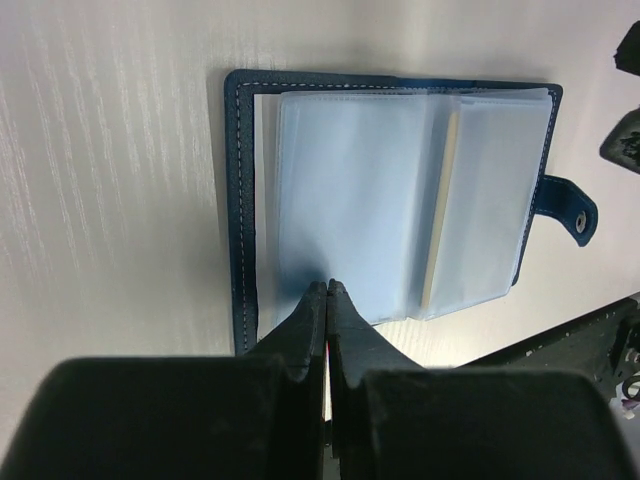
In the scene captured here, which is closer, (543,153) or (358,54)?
(358,54)

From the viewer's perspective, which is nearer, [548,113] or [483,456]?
[483,456]

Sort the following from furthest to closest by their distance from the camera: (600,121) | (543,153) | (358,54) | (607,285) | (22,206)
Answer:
(607,285), (600,121), (543,153), (358,54), (22,206)

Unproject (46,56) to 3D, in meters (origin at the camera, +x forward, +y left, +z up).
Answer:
(0.090, 0.065, 0.043)

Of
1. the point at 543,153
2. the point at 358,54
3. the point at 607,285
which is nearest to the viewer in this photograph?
the point at 358,54

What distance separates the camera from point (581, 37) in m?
0.18

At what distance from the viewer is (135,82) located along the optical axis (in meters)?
0.10

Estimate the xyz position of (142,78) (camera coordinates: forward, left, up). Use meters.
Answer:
(0.101, 0.048, 0.042)

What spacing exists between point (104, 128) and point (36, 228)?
0.03 meters

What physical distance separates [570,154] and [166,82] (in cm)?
20.5

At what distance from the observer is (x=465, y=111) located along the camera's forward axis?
14.5 cm

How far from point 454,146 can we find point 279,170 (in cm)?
7.0

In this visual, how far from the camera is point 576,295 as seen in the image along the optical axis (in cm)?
27.8

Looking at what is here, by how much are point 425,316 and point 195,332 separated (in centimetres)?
10.0

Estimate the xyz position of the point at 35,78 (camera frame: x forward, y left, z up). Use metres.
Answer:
(0.091, 0.068, 0.038)

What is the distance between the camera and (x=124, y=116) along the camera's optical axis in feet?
0.34

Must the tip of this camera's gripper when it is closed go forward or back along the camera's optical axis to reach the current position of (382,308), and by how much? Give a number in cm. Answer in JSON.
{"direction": "forward", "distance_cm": 1.9}

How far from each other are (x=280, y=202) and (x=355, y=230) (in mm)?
32

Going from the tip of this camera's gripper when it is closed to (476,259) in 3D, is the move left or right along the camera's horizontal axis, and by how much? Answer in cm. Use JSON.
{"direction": "right", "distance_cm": 6.9}

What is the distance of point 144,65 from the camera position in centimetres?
10.0

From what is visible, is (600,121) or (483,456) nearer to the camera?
(483,456)

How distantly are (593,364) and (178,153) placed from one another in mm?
376

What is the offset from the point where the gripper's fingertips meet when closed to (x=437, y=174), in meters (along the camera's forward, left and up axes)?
(0.004, -0.043, 0.045)

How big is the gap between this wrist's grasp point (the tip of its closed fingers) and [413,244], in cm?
4.2

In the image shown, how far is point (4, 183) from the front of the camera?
0.09 metres

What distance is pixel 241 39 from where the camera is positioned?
110 millimetres

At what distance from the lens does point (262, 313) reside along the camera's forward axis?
0.14 meters
